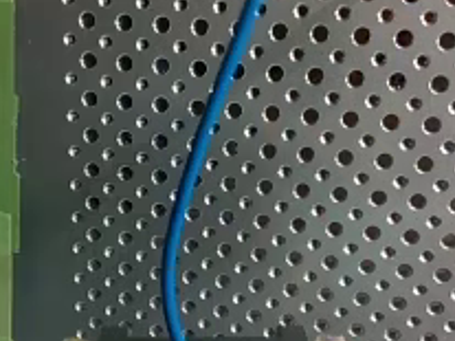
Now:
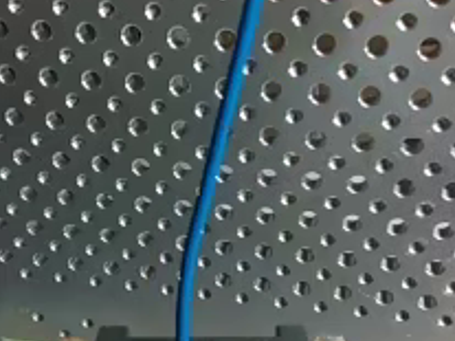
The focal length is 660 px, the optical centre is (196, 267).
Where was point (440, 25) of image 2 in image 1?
[435, 325]
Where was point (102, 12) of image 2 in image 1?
[201, 295]
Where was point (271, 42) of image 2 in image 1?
[318, 323]
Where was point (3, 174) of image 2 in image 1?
out of view
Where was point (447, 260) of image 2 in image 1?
out of view
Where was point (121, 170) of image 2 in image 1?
out of view
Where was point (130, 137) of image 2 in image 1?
out of view
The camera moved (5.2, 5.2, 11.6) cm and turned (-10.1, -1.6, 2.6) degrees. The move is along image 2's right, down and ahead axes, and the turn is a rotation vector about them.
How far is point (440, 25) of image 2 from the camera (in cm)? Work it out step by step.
Same point in image 1: (435, 325)
Lens distortion: small
Corrected for the turn = (435, 325) rotated by (10.1, 1.6, -2.6) degrees = (456, 197)
Disparity in y = 197 − 25 = 172 px
Pixels from centre = 197 − 267 = -70 px
Depth = (focal length × move down − pixels from centre × move ahead) / disparity = (660 × 5.2 − (-70) × 11.6) / 172 = (3432 − (-812)) / 172 = 4244 / 172 = 24.7 cm
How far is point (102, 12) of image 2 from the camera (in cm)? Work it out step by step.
Same point in image 1: (201, 295)
Lens distortion: small
Corrected for the turn = (201, 295) rotated by (10.1, 1.6, -2.6) degrees = (218, 177)
Disparity in y = 177 − 12 = 165 px
Pixels from centre = 177 − 267 = -90 px
Depth = (focal length × move down − pixels from centre × move ahead) / disparity = (660 × 5.2 − (-90) × 11.6) / 165 = (3432 − (-1044)) / 165 = 4476 / 165 = 27.1 cm
